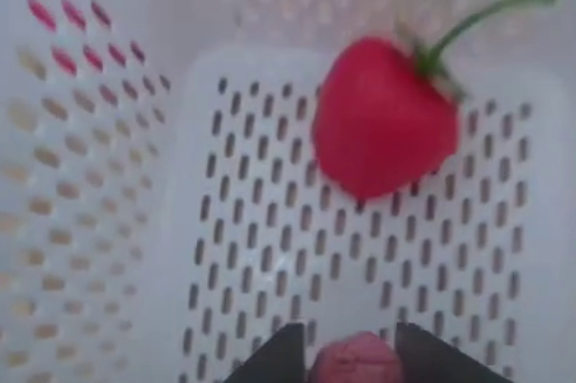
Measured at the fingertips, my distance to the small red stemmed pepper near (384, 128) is 5.6 cm.
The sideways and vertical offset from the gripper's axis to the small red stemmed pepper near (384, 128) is 0.9 cm right and 4.3 cm up.
